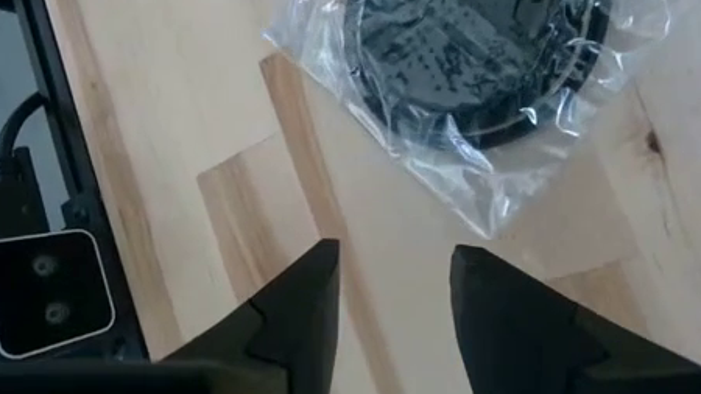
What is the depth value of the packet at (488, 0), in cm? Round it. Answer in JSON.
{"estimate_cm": 13}
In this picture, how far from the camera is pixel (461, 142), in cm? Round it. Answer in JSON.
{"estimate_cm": 14}
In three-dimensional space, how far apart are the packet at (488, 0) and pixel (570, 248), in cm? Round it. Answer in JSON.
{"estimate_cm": 7}
